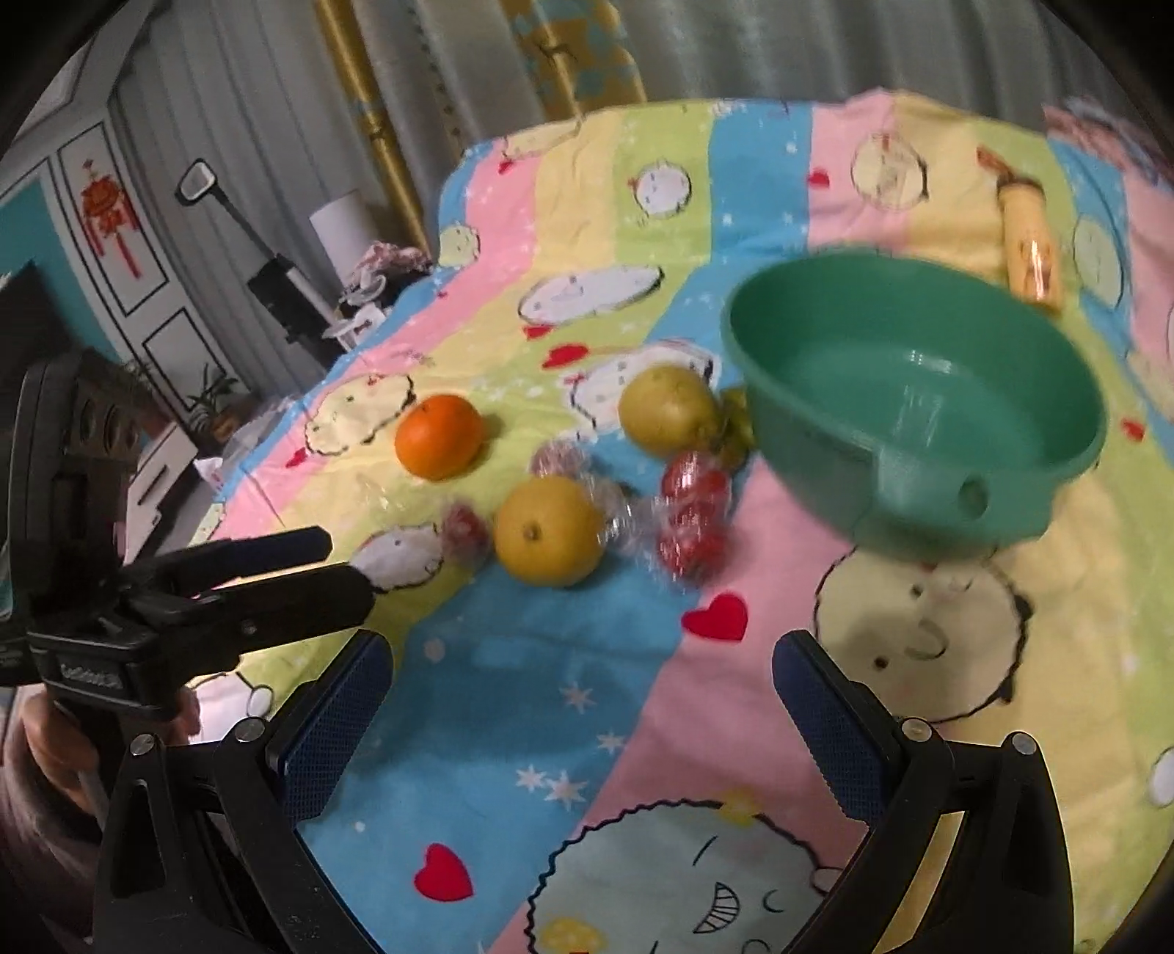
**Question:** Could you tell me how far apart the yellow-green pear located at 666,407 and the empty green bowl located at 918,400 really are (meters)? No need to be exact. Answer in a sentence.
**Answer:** The vector from the yellow-green pear located at 666,407 to the empty green bowl located at 918,400 has a length of 0.17 meters.

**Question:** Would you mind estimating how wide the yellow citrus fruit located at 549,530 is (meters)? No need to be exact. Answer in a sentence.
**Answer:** The yellow citrus fruit located at 549,530 has a width of 0.05 meters.

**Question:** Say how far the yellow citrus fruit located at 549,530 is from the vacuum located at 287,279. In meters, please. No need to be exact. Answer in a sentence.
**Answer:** The actual distance between the yellow citrus fruit located at 549,530 and the vacuum located at 287,279 is close to 1.44 meters.

